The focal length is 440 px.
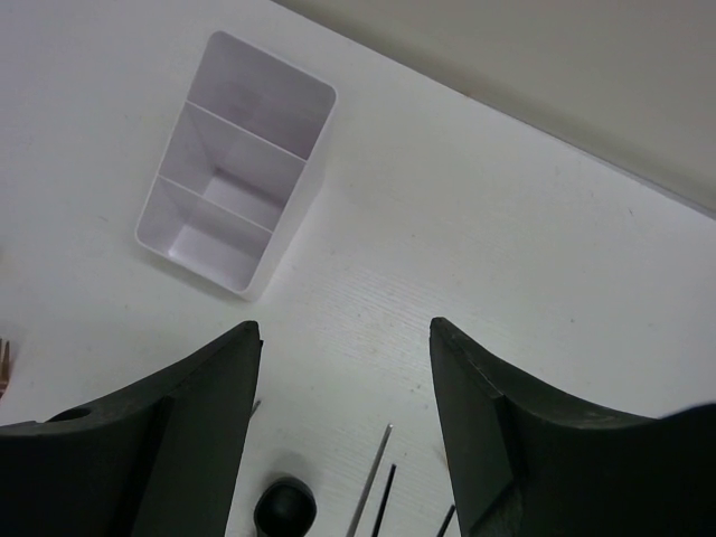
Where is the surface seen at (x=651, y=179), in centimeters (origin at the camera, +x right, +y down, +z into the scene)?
(32.3, -10.2, 48.5)

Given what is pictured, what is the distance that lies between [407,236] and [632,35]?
23.7 cm

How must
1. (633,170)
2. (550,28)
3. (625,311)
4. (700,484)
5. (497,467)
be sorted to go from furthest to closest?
(633,170)
(625,311)
(550,28)
(497,467)
(700,484)

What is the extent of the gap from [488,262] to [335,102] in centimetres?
22.0

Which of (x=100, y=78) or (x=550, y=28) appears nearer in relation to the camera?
(x=550, y=28)

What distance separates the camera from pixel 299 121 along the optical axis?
0.338 metres

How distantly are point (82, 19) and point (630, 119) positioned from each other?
53.2 cm

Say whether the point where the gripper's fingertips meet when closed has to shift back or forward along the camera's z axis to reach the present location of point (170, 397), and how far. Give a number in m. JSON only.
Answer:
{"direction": "back", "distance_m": 0.066}

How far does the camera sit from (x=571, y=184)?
45.3 cm

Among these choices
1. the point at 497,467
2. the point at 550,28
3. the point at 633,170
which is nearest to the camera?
the point at 497,467

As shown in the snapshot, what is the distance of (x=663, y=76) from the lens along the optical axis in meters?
0.360

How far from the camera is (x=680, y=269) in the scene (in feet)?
1.489

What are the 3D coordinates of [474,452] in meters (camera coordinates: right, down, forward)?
(0.024, 0.038, 0.092)

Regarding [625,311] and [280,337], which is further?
[625,311]

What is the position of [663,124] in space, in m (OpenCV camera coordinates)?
(0.283, -0.137, 0.407)

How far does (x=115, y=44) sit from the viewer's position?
0.417 metres

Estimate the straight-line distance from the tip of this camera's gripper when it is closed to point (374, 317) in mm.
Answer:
255

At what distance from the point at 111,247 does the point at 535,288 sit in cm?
39.2

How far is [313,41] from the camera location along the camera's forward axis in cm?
44.4

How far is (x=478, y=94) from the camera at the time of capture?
468 millimetres

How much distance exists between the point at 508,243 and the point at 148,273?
0.335 m

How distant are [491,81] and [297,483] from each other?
418 mm

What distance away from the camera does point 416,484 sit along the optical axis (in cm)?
38.1

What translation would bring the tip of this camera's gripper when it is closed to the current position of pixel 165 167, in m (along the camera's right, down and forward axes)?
(-0.132, -0.092, 0.159)

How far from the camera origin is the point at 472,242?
42.8 cm

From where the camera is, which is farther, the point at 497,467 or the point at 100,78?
the point at 100,78

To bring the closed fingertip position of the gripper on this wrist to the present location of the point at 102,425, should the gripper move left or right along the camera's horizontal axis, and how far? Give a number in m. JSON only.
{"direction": "left", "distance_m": 0.033}
